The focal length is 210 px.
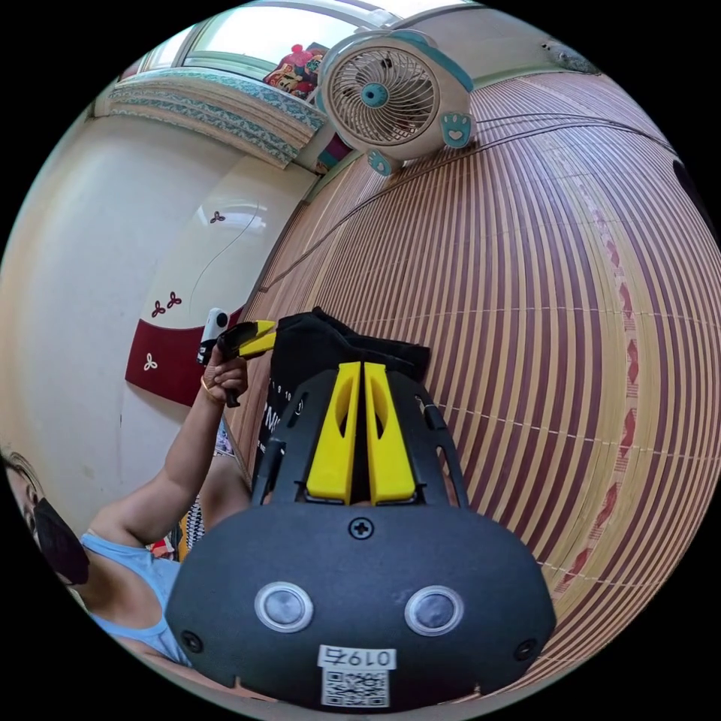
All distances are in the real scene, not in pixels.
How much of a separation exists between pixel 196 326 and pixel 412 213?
1.83m

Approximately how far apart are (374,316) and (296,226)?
191.1 centimetres

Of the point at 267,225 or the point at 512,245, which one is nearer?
the point at 512,245

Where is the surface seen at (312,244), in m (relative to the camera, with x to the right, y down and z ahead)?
(-0.271, -0.636, 1.003)

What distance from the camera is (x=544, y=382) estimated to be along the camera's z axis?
6.14 inches

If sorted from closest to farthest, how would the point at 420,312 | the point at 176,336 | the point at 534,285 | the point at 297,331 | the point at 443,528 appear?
the point at 443,528 → the point at 534,285 → the point at 420,312 → the point at 297,331 → the point at 176,336

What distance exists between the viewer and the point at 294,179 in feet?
5.73

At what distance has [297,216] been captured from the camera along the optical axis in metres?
1.81

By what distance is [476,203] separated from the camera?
269 millimetres

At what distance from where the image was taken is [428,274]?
0.32m

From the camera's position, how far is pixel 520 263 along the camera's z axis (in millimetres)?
198

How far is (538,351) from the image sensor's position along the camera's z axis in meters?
0.17

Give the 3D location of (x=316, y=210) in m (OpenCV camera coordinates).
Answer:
(-0.348, -1.145, 1.318)

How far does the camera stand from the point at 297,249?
1243 mm

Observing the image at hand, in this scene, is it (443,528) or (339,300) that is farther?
(339,300)

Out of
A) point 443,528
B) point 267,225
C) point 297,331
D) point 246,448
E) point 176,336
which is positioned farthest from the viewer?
point 267,225

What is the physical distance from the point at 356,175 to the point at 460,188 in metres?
0.99

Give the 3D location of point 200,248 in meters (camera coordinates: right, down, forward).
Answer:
(-1.447, -1.035, 1.386)

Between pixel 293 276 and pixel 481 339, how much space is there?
3.504 ft

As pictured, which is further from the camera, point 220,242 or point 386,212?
point 220,242

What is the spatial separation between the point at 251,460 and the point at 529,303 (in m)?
0.93

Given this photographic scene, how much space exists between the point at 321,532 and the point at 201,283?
208.5 cm

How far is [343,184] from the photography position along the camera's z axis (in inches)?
41.93
